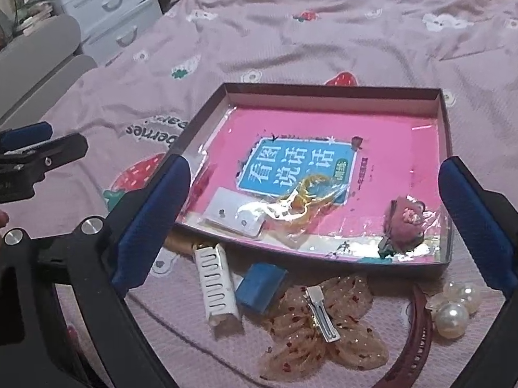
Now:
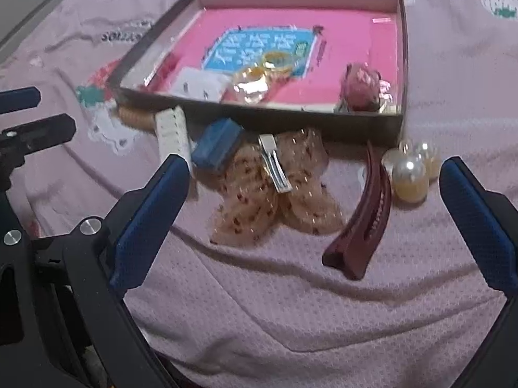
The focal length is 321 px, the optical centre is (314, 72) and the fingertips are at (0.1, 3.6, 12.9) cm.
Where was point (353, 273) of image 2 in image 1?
out of view
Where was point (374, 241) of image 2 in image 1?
[415, 373]
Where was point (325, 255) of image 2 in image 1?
out of view
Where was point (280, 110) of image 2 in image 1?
[326, 257]
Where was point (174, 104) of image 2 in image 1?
[215, 241]
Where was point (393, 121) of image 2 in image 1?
[438, 267]
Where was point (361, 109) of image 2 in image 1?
[405, 245]
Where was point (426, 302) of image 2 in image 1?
out of view
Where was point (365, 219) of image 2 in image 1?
[408, 362]
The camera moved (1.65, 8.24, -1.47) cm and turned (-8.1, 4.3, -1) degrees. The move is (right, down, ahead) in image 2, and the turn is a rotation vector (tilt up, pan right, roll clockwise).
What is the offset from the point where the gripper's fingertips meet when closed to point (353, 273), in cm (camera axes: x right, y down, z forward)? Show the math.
In image 1: out of view, so can't triangulate
Depth ~ 16.3 cm
Right of the camera ~ 2.3 cm
Down from the camera ~ 12.0 cm
Offset = (right, down, depth) - fingertips = (2.3, 12.0, 16.3) - (0.1, 3.6, 12.9) = (2.2, 8.4, 3.4) cm
Would the fingertips close on that exact spot? no
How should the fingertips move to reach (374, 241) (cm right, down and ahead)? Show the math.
In image 1: (415, 373)
Lens distortion: too large to triangulate
Depth ~ 18.4 cm
Right of the camera ~ 3.9 cm
Down from the camera ~ 10.9 cm
Offset = (right, down, depth) - fingertips = (3.9, 10.9, 18.4) - (0.1, 3.6, 12.9) = (3.8, 7.3, 5.5) cm
Would the fingertips close on that exact spot? no
